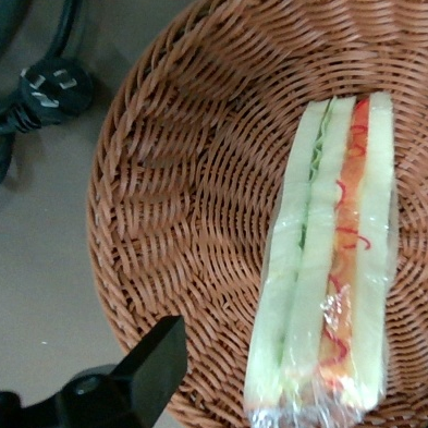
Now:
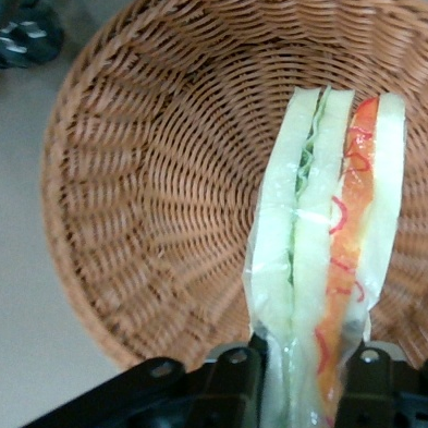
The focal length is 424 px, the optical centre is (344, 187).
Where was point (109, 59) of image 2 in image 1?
[147, 98]
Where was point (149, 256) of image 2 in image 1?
[214, 309]
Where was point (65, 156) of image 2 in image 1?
[113, 214]
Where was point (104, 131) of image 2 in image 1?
[149, 180]
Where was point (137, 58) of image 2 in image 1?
[176, 93]
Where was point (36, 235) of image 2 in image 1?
[87, 304]
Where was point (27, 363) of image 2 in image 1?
out of view
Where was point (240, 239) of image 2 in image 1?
hidden
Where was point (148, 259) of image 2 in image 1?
[213, 313]
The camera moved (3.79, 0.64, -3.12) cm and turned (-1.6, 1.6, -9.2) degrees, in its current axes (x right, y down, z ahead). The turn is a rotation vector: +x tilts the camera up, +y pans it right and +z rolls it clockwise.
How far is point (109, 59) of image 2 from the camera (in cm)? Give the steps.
Same point in image 1: (147, 98)
Lens distortion: small
Without the rotation = (147, 98) rotated by (1.6, -1.6, 9.2) degrees = (149, 52)
Parallax in x = 149 - 109 = 40 px
Pixels from centre = 149 - 344 = -195 px
Depth = (focal length * move right - pixels from centre * move ahead) / parallax = (424 * 3.79 - (-195) * (-3.12)) / 40 = (1606.96 - 608.4) / 40 = 998.56 / 40 = 25.0 cm
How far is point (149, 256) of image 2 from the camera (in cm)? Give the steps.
Same point in image 1: (214, 309)
Lens distortion: small
Without the rotation = (214, 309) rotated by (1.6, -1.6, 9.2) degrees = (185, 274)
Parallax in x = 185 - 149 = 36 px
Pixels from centre = 185 - 344 = -159 px
Depth = (focal length * move right - pixels from centre * move ahead) / parallax = (424 * 3.79 - (-159) * (-3.12)) / 36 = (1606.96 - 496.08) / 36 = 1110.88 / 36 = 30.9 cm
